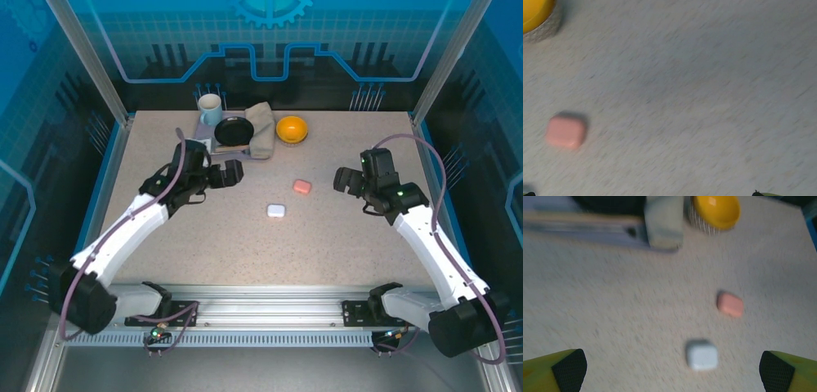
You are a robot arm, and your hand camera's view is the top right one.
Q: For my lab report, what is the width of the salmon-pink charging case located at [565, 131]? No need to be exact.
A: 6 cm.
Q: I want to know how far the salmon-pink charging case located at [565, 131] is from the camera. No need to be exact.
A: 31 cm.
